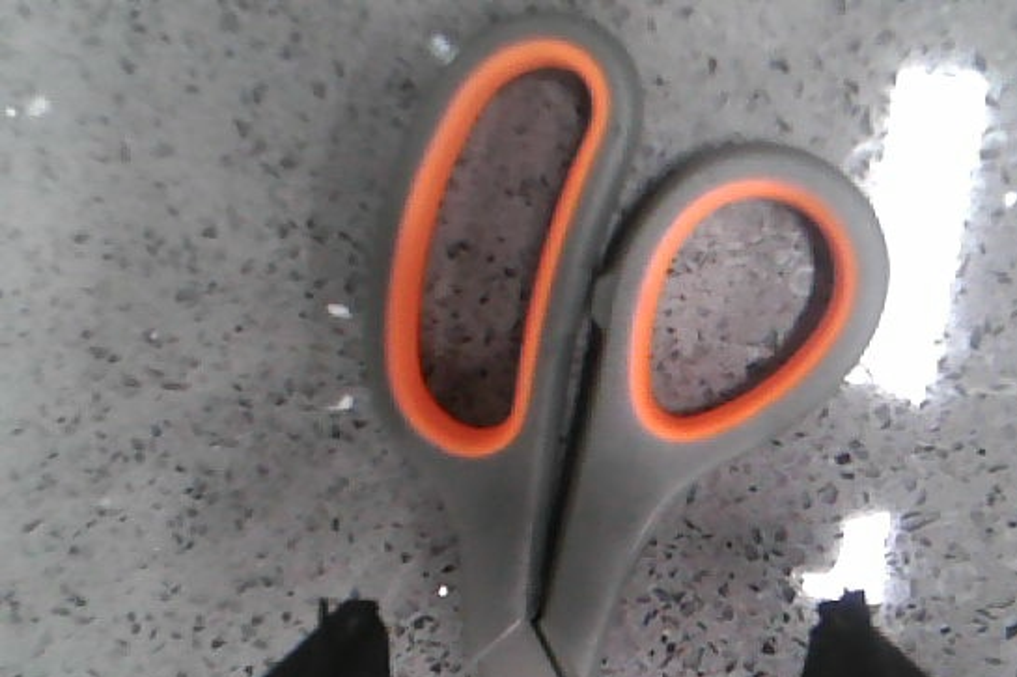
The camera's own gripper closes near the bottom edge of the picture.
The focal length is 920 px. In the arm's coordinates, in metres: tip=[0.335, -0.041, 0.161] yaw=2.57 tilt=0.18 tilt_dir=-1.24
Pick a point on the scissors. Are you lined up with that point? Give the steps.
Scissors: at (557, 489)
Where the gripper would land: (621, 561)
Gap right in the picture ≈ -0.011 m
Gap up in the picture ≈ 0.010 m
Picture right, in the arm's axes = (cos(yaw), sin(yaw)) = (cos(2.57), sin(2.57)) = (-0.841, 0.541)
Picture up, in the arm's axes = (-sin(yaw), cos(yaw)) = (-0.541, -0.841)
Move = gap right × picture right + gap up × picture up = -0.011 × (-0.841, 0.541) + 0.010 × (-0.541, -0.841) = (0.004, -0.014) m
New position = tip + move = (0.335, -0.041) + (0.004, -0.014) = (0.339, -0.055) m
Length of the move = √(0.004² + (-0.014)²) = 0.015 m
Lined up (within 0.02 m)? 0.015 < 0.02, so yes
